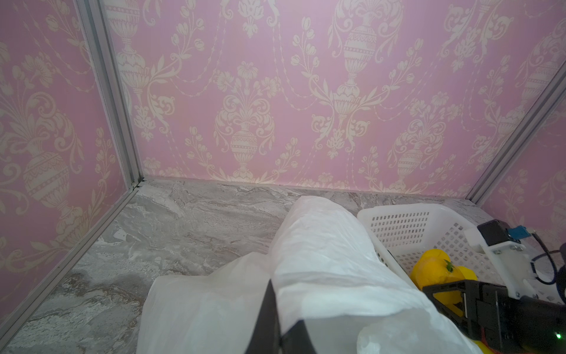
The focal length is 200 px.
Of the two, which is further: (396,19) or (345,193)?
(345,193)

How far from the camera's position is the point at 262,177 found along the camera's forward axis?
2.171 ft

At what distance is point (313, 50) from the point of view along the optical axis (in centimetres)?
49.8

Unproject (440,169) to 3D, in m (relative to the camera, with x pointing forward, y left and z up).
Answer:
(0.703, -0.565, 0.013)

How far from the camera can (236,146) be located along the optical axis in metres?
0.606

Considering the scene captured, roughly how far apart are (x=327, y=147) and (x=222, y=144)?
32.7cm

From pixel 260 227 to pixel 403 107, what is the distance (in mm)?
520

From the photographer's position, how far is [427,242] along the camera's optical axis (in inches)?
19.21

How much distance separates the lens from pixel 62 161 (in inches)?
15.44

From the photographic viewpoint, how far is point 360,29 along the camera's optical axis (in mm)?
483

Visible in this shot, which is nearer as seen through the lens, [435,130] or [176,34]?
[176,34]

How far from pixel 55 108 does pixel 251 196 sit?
436 millimetres

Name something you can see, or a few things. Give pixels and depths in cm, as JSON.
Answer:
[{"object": "round yellow fruit", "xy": [435, 269], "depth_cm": 38.3}]

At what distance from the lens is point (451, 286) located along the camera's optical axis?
29.7cm

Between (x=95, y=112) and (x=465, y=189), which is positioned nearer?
(x=95, y=112)

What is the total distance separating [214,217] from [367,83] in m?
0.525

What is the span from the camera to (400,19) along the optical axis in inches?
18.88

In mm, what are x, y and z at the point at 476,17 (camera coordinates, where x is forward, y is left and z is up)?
(489, -484, 359)
